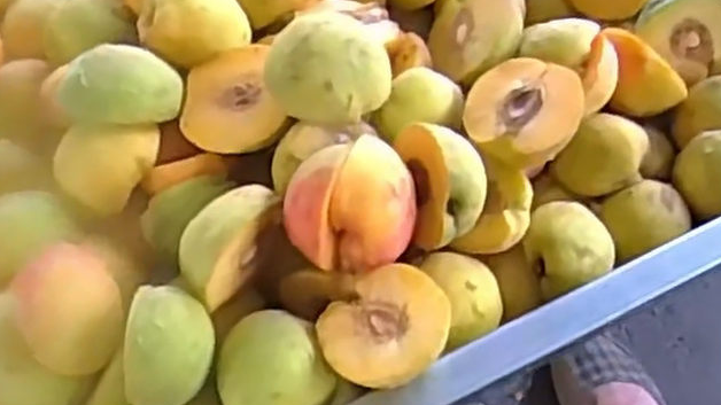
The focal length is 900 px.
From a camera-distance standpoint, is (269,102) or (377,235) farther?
(269,102)

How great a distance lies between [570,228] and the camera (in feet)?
1.504

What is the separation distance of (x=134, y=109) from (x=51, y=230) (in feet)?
0.237

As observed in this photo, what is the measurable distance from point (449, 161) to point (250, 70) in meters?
0.126

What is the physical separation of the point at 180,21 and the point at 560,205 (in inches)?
8.94

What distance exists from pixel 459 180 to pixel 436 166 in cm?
1.3

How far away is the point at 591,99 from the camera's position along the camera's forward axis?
49.0 centimetres

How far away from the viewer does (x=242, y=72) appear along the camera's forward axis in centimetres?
48.6

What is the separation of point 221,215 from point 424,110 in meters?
0.122

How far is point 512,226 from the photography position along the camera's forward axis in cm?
45.6

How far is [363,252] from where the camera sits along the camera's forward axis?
0.424 metres

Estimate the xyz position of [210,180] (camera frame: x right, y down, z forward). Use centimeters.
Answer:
(-7.6, -1.1, 47.3)

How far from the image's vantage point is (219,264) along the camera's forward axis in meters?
0.422

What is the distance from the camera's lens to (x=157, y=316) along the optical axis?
1.333 ft

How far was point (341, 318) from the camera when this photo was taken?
0.423 metres

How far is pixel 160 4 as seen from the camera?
1.661ft

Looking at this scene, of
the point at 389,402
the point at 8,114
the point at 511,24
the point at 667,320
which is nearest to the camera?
the point at 389,402

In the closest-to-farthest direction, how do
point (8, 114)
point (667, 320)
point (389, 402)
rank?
point (389, 402), point (8, 114), point (667, 320)

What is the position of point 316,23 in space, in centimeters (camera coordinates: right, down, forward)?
(-2.2, -8.9, 45.5)

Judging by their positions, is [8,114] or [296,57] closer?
[296,57]

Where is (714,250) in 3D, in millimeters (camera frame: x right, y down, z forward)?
(183, 25, 452)

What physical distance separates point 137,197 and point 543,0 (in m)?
0.295
